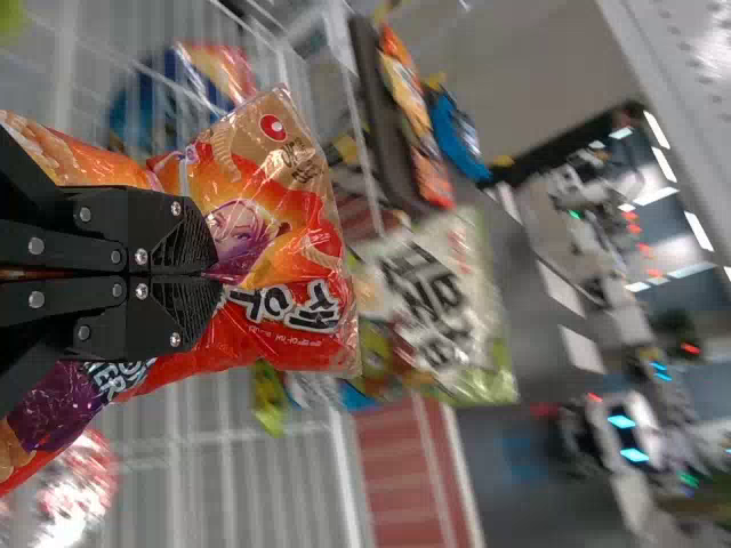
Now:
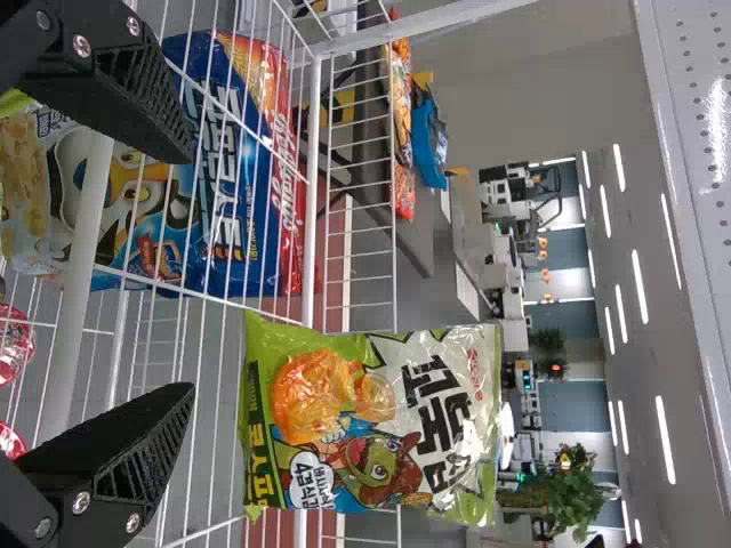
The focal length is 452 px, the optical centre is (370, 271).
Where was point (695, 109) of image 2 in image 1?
out of view
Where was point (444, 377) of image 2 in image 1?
[416, 257]
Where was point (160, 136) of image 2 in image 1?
moved
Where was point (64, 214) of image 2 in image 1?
hidden
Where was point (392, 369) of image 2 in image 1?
[361, 260]
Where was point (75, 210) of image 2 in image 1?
hidden
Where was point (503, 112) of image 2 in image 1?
[526, 87]
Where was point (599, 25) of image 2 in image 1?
out of view
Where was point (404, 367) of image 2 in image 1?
[374, 256]
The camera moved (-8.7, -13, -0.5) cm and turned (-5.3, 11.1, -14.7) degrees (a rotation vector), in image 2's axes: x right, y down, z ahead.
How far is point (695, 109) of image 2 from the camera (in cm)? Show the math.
Match in image 1: out of view, so can't triangulate
Depth ≈ 37.1 cm
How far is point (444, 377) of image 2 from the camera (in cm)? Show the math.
Match in image 1: (416, 257)
Lens distortion: small
Corrected for the turn = (416, 257) rotated by (5.3, -11.1, 14.7) degrees = (337, 216)
Parallax in y = 216 − 377 = -161 px
Pixels from centre = 216 − 271 = -55 px
Depth = (focal length × move down − pixels from centre × move ahead) / parallax = (452 × (-13) − (-55) × (-0.5)) / (-161) = (-5876 − 27.5) / (-161) = -5903.5 / (-161) = 36.7 cm
